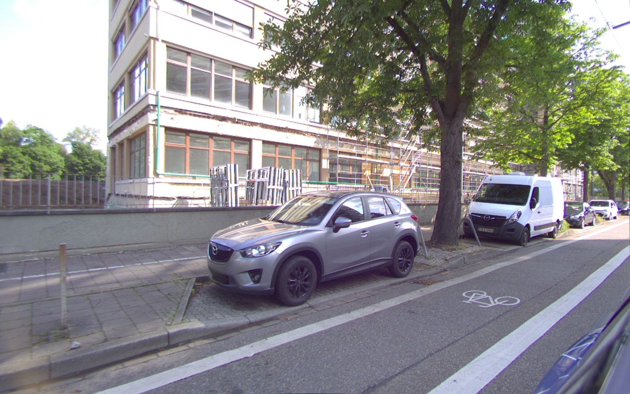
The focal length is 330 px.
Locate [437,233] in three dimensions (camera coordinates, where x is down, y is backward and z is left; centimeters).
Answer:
(110, -913, -355)

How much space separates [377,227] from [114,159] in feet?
75.0

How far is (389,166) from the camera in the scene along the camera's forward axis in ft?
96.0

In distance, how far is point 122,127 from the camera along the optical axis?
19.5 meters

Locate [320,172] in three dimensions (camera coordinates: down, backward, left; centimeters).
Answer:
(-147, -2373, -74)

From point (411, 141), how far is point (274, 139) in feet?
41.5

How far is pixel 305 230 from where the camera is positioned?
16.1ft

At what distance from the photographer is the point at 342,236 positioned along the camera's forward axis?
5.30 metres

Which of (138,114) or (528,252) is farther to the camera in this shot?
(138,114)

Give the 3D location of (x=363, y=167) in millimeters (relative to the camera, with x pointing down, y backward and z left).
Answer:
(-2009, -26977, -4372)

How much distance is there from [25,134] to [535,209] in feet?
274

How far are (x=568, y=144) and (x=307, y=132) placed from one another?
1687 cm

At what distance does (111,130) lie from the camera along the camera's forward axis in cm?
2298

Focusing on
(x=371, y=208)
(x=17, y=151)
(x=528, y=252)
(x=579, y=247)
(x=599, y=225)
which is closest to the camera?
(x=371, y=208)

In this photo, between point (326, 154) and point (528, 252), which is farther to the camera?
point (326, 154)

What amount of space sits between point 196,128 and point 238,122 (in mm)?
2724

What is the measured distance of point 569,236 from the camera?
13.5m

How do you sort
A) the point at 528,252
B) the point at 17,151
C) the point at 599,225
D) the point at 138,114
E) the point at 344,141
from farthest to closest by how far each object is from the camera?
the point at 17,151 > the point at 344,141 > the point at 599,225 > the point at 138,114 > the point at 528,252

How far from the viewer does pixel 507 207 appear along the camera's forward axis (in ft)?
36.2

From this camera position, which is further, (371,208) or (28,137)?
(28,137)

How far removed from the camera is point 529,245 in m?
11.0

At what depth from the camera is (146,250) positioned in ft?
25.5

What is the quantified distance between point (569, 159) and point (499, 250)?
57.2 feet
